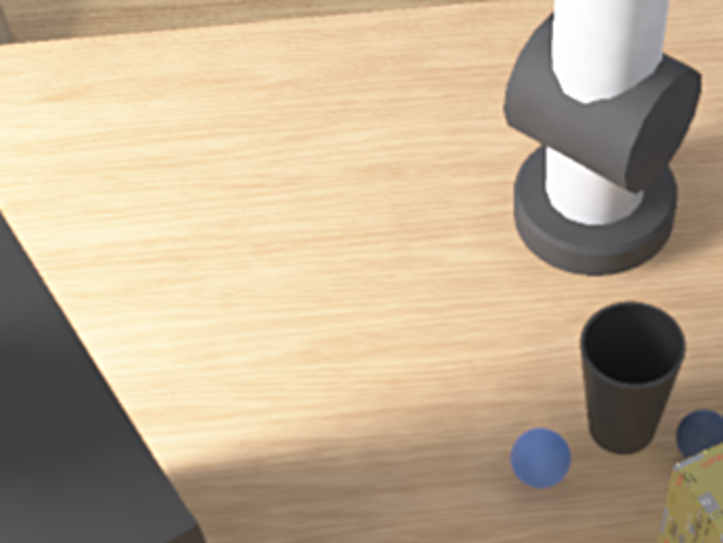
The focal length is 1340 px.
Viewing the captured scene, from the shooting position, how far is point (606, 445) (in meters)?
0.953

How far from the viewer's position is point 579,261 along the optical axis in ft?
3.415

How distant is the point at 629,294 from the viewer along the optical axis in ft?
3.424

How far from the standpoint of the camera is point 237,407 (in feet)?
3.327

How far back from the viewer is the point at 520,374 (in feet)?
3.308
